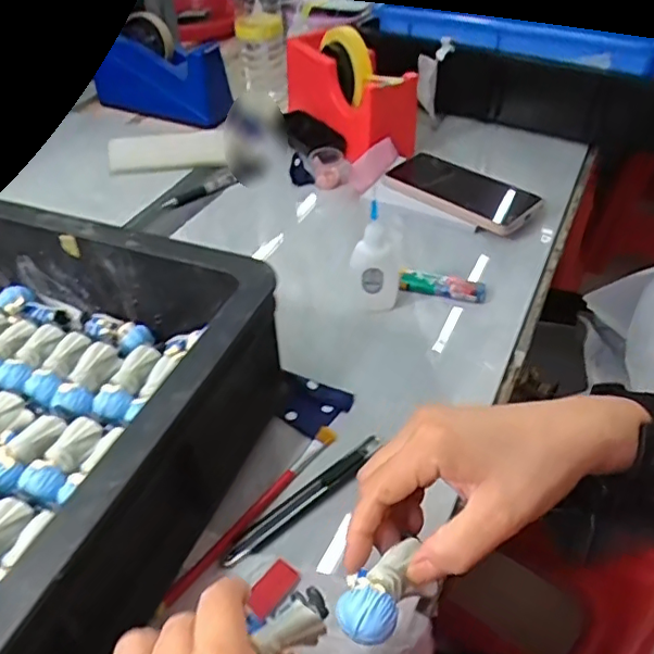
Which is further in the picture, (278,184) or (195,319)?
(278,184)

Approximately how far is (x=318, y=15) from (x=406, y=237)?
530mm

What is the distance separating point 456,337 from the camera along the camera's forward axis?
1.537ft

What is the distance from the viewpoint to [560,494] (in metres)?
0.282

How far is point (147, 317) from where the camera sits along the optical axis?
44.5 cm

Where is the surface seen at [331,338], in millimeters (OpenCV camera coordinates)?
(4, 9, 480)

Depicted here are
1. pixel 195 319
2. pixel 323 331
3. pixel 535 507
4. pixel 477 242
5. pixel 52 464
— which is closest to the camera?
pixel 535 507

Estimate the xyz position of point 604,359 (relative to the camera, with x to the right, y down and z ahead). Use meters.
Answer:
(0.284, 0.033, 0.626)

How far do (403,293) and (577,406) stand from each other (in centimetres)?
22.5

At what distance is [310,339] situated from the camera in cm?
48.8

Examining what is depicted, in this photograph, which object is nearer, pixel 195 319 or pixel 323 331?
pixel 195 319

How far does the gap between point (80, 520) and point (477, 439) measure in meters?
0.181

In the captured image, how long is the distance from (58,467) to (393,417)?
8.60 inches

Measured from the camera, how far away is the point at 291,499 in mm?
391

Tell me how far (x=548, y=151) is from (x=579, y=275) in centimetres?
48.4

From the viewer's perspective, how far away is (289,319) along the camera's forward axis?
1.699ft

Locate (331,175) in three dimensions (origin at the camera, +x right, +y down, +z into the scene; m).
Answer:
(0.005, -0.157, 0.631)

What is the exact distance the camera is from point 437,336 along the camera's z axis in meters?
0.478

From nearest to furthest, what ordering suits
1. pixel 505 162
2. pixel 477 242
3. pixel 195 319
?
pixel 195 319
pixel 477 242
pixel 505 162

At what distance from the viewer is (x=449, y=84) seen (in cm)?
70.5

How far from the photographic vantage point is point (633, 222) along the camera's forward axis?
0.838 m

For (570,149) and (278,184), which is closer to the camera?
(570,149)

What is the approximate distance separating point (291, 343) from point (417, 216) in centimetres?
17.8
